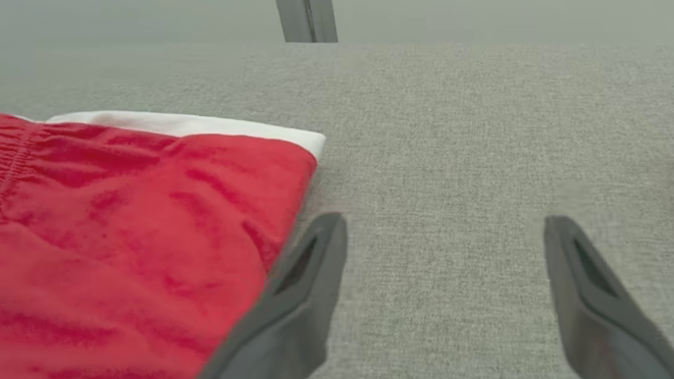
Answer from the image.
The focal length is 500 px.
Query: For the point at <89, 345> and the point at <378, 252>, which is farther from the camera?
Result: That would be the point at <378, 252>.
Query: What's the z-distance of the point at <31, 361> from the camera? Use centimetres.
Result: Its depth is about 16.7cm.
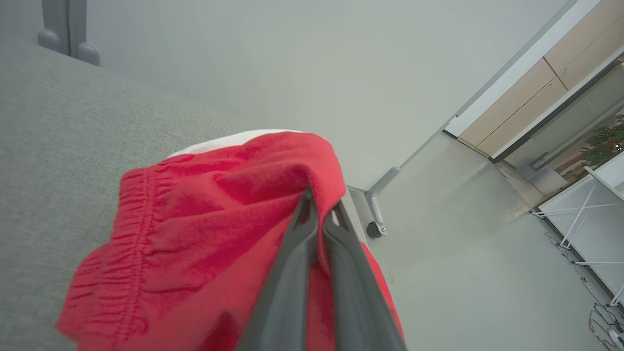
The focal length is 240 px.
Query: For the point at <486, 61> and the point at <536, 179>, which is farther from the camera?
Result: That would be the point at <536, 179>.
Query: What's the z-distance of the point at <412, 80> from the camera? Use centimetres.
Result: Its depth is about 67.8cm.
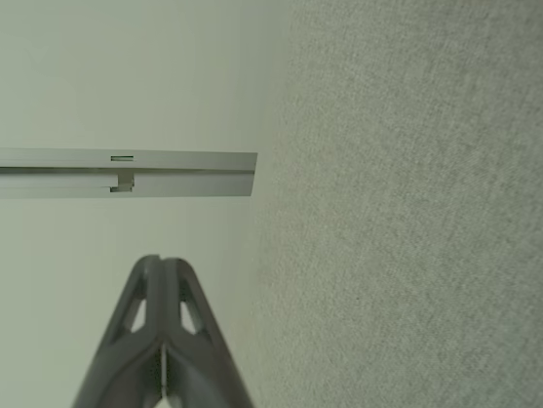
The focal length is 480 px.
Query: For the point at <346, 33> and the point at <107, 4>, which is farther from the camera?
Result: That would be the point at <107, 4>.
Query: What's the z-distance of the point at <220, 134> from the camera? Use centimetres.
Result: Its depth is about 54.5cm.
